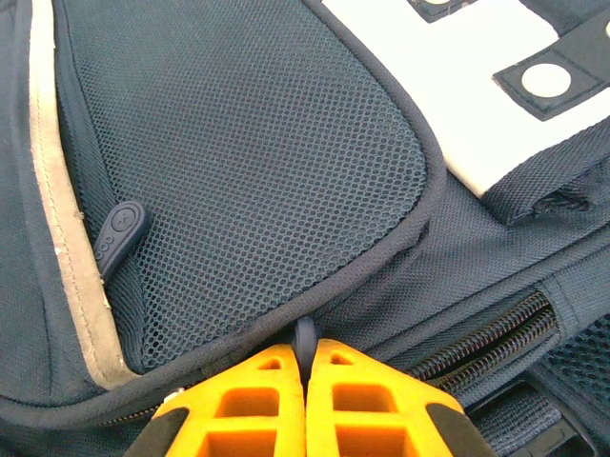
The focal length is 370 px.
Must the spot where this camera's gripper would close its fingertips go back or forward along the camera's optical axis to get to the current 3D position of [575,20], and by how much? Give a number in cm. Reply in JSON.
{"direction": "forward", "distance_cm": 3.4}

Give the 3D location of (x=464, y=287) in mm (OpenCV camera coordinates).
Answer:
(45, 17, 101)

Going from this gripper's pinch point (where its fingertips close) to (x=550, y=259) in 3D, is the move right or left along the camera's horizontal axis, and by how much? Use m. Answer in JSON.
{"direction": "right", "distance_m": 0.069}

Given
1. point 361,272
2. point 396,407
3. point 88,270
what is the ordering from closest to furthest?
point 396,407 < point 361,272 < point 88,270

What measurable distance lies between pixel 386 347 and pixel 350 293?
17 millimetres

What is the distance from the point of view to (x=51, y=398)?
103mm

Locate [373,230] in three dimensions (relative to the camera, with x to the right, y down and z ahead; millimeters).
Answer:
(17, 1, 90)

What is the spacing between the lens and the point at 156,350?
9.8 centimetres

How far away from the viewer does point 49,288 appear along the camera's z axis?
113 mm

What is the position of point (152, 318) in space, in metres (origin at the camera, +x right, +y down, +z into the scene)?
(-0.042, 0.026, 0.105)

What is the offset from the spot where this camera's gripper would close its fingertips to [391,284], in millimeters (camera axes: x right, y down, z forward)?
(24, -18, 7)

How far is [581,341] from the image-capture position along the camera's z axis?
10.9 centimetres

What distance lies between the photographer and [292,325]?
8.9cm

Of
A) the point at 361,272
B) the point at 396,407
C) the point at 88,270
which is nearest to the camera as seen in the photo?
the point at 396,407

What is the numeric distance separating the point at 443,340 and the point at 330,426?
0.054 metres

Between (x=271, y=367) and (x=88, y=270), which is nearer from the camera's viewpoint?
(x=271, y=367)

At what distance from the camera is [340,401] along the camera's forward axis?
7.2cm

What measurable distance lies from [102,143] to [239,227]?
0.247ft

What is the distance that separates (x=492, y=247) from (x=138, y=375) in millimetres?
104

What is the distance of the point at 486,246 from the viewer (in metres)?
0.107

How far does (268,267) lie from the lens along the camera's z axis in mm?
92

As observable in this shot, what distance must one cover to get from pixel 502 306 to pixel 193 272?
0.087m

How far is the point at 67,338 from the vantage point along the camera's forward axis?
10.7cm

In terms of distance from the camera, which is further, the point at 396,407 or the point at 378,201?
the point at 378,201

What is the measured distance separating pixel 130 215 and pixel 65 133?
0.178 ft

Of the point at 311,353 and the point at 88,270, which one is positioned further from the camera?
the point at 88,270

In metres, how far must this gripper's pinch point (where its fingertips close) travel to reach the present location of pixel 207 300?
0.029
